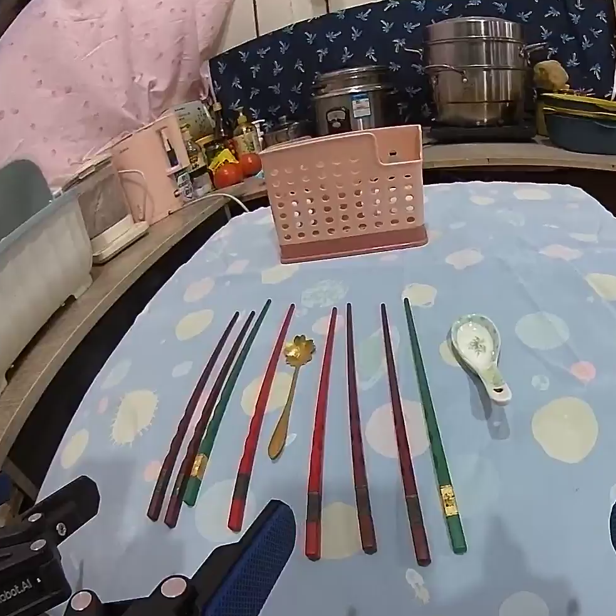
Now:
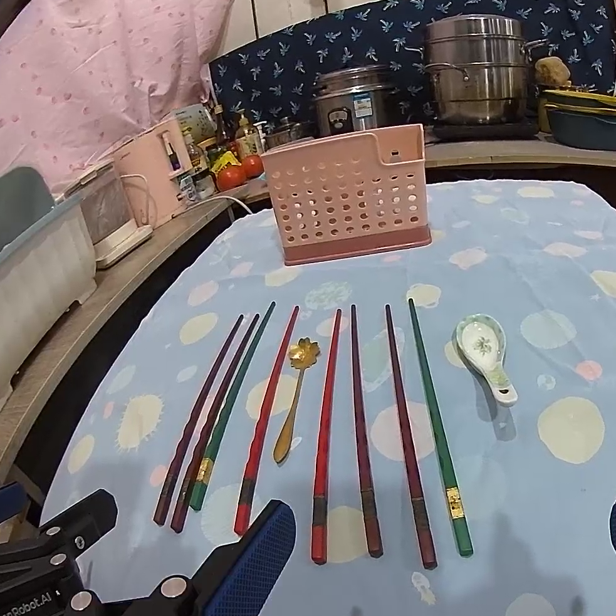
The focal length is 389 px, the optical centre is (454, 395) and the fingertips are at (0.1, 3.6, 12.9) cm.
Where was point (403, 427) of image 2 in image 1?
[398, 425]
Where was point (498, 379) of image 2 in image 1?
[492, 378]
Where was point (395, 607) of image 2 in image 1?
[389, 604]
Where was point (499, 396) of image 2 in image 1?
[494, 395]
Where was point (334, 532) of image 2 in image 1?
[328, 528]
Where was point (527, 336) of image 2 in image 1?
[522, 336]
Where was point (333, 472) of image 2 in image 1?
[328, 469]
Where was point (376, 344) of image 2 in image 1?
[371, 343]
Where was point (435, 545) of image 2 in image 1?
[429, 542]
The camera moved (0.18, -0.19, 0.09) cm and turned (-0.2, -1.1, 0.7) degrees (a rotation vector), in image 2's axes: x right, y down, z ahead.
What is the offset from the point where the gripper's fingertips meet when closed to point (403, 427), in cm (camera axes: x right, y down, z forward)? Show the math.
In image 1: (398, 425)
Lens distortion: small
Corrected for the turn = (398, 425) rotated by (0.2, 1.1, -0.7) degrees = (406, 424)
Disparity in x = 406 - 403 = 3 px, too small to triangulate
Depth by eye: about 25.1 cm
Right of the camera = (x - centre x) * depth / focal length = (403 - 454) * 25.1 / 389 = -3.3 cm
Down from the camera = (y - centre y) * depth / focal length = (427 - 395) * 25.1 / 389 = 2.1 cm
From the fingertips = (right, down, depth) - fingertips = (-3.3, 2.1, 25.1) - (0.1, 3.6, 12.9) = (-3.4, -1.5, 12.2) cm
Between the fingers? no
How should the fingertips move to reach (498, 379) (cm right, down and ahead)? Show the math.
In image 1: (492, 378)
Lens distortion: small
Corrected for the turn = (492, 378) rotated by (0.2, 1.1, -0.7) degrees = (499, 376)
Disparity in y = 376 - 379 = -3 px, too small to triangulate
Depth by eye: about 25.5 cm
Right of the camera = (x - centre x) * depth / focal length = (498 - 454) * 25.5 / 389 = 2.9 cm
Down from the camera = (y - centre y) * depth / focal length = (379 - 395) * 25.5 / 389 = -1.0 cm
From the fingertips = (right, down, depth) - fingertips = (2.9, -1.0, 25.5) - (0.1, 3.6, 12.9) = (2.8, -4.6, 12.6) cm
Between the fingers? no
